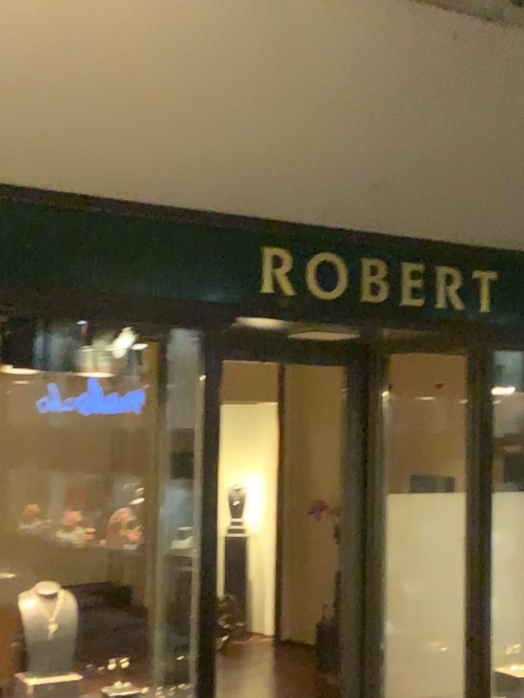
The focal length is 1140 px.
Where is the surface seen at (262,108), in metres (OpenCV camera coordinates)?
(0.00, -0.95, 4.54)

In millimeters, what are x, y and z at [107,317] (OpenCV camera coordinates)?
(-575, -114, 4276)

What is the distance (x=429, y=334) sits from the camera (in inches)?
194

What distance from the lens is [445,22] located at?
16.3 feet

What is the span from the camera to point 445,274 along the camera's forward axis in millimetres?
4872

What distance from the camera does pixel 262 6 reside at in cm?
456

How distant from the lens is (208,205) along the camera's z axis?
441 cm

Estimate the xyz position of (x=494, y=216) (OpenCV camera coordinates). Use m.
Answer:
(1.02, -0.58, 4.97)

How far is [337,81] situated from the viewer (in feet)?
15.5

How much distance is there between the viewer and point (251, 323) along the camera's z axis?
4533mm

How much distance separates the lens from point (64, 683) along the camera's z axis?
4.56 meters

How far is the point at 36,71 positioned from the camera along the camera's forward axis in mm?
4089
